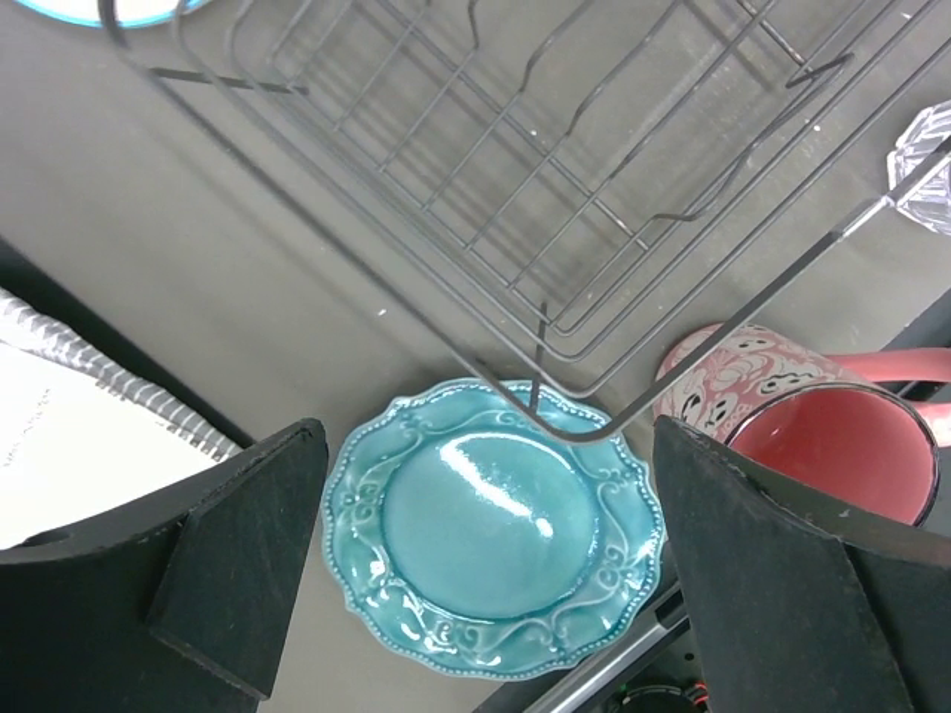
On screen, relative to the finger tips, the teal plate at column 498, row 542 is lower.
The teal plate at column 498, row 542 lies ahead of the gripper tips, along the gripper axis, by 6.4 cm.
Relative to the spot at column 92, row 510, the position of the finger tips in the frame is higher.
